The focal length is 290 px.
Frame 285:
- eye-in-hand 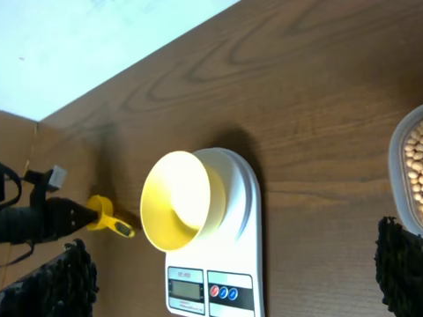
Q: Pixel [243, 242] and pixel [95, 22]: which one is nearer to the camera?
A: pixel [243, 242]
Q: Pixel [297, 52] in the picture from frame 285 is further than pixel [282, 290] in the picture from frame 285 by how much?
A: 2.3 inches
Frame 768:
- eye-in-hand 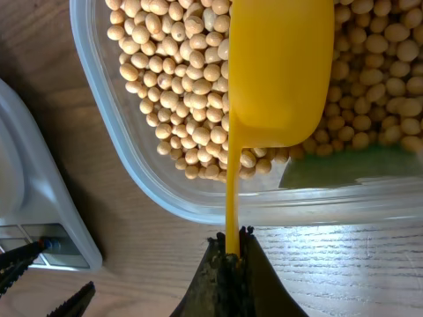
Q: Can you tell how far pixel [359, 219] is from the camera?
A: 3.6 inches
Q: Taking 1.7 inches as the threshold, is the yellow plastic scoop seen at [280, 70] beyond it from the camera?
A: yes
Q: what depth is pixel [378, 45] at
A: 3.8 inches
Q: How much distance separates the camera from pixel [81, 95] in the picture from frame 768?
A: 8.8 inches
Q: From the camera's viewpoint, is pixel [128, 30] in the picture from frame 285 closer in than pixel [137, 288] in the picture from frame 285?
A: no
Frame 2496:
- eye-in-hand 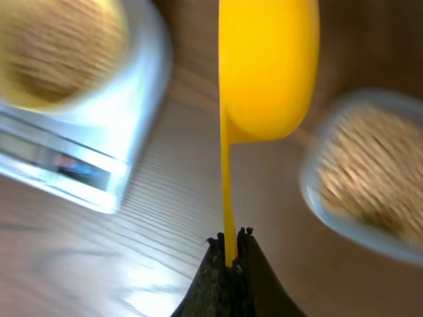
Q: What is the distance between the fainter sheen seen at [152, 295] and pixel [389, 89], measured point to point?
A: 13.2 inches
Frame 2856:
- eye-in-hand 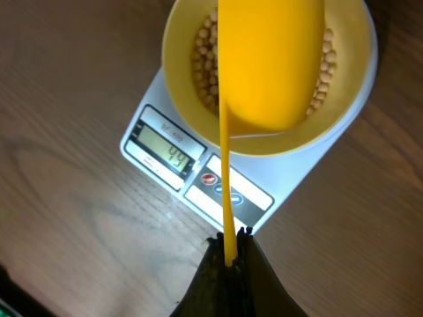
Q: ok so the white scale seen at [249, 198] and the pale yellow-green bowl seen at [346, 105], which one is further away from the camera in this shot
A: the white scale
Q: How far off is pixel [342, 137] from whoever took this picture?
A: 9.3 inches
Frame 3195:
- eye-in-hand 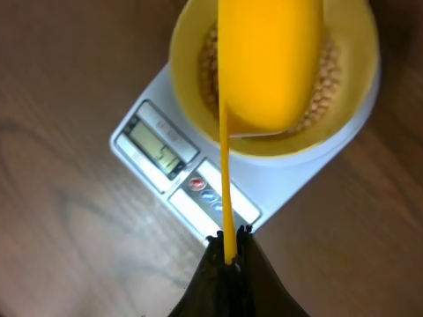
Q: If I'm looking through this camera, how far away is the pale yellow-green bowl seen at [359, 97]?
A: 6.1 inches
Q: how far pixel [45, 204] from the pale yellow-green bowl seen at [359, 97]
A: 12.3 inches
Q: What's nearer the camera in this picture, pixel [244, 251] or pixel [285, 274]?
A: pixel [244, 251]
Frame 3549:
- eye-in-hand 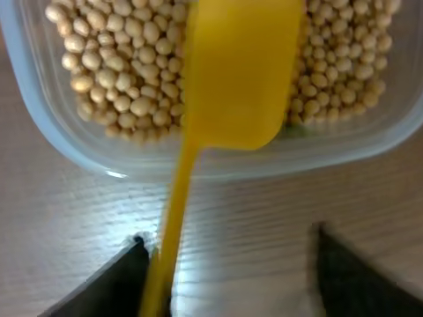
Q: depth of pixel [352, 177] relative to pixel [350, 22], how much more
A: 2.8 inches
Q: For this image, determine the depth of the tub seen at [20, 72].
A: 3.7 inches
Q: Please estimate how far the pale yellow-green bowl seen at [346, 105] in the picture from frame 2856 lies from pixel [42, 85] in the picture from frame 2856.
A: 11.6 inches
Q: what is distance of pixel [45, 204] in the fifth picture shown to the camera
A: 12.2 inches
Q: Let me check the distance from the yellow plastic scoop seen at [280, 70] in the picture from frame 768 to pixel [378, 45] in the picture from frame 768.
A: 1.8 inches
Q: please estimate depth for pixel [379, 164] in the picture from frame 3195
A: 9.0 inches
